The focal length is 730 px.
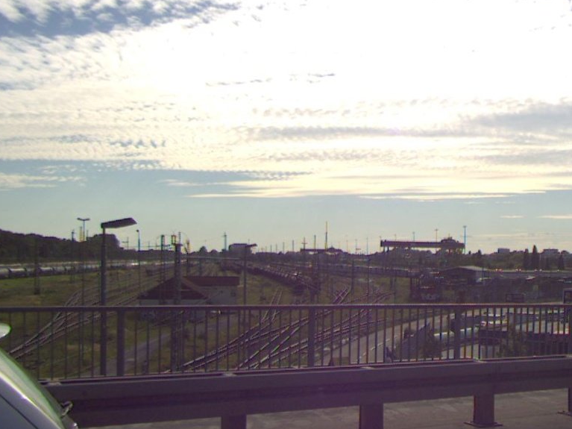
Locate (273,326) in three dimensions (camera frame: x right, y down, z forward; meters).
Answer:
(-0.15, 1.34, 9.15)

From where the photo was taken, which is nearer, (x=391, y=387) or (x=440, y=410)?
(x=391, y=387)

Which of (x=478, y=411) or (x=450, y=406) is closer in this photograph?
(x=478, y=411)

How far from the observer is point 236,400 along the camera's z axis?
572 cm

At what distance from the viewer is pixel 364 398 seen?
244 inches

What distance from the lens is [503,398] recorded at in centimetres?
824

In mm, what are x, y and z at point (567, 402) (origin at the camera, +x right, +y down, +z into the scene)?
(3112, 1990, 7694)

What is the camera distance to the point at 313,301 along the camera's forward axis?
9342 millimetres

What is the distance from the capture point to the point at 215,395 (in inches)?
226

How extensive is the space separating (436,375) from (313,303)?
295 cm

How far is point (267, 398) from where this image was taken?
582 cm

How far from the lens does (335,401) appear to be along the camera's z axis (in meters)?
6.15

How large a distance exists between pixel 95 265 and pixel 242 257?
29831 millimetres

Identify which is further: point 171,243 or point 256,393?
point 171,243

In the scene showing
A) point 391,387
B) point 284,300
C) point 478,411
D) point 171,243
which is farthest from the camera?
point 171,243

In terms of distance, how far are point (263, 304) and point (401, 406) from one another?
2.27 m

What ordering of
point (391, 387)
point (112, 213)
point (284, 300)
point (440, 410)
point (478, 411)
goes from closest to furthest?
point (391, 387)
point (478, 411)
point (440, 410)
point (284, 300)
point (112, 213)

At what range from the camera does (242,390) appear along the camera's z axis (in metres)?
5.79

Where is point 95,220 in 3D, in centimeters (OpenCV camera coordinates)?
(-449, 18, 1840)

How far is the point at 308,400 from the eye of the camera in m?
5.95

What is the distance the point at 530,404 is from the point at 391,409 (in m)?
1.62

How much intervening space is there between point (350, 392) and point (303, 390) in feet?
1.40

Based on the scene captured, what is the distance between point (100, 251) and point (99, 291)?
943mm
